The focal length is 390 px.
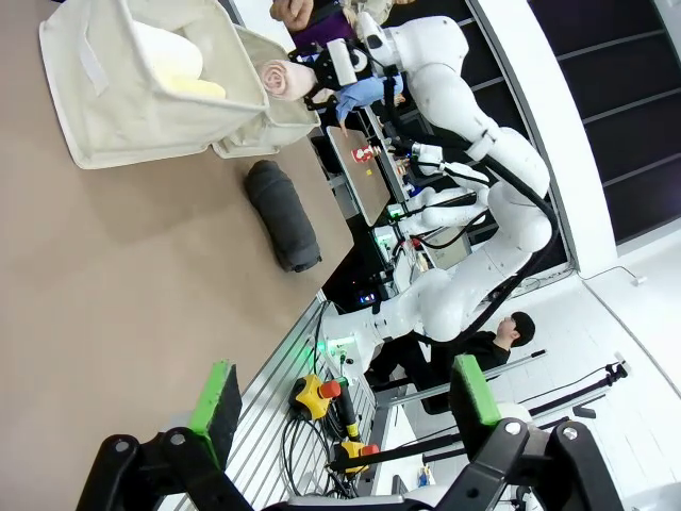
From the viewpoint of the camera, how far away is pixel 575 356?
2.656 meters

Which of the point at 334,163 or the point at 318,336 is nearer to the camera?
the point at 318,336

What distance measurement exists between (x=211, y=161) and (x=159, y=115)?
0.257 meters

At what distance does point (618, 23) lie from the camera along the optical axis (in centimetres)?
283.7

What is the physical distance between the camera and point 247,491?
22.80 inches

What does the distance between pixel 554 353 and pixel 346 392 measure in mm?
2613

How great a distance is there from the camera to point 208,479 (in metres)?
0.085

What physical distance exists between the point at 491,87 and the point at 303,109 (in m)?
3.603

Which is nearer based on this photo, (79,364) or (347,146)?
(79,364)

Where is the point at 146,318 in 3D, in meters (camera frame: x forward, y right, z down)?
(0.371, -0.205, 0.061)

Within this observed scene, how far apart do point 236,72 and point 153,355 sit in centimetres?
43.7

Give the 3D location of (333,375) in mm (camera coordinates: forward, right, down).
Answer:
(1020, -17, 309)

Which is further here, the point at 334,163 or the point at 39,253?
the point at 334,163

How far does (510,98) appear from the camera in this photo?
3.612 meters

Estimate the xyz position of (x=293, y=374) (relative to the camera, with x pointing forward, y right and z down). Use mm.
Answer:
(873, -109, 263)

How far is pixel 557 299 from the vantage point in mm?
3526

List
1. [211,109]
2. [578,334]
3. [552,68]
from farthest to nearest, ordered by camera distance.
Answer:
[552,68] > [578,334] > [211,109]

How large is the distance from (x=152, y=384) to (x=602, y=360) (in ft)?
10.156

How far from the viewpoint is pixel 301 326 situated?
1.002 m

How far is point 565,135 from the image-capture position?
3.416 metres

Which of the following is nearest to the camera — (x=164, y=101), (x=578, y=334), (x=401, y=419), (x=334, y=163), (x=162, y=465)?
(x=162, y=465)

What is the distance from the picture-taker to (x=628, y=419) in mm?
1784

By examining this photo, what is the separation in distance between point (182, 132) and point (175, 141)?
0.063ft
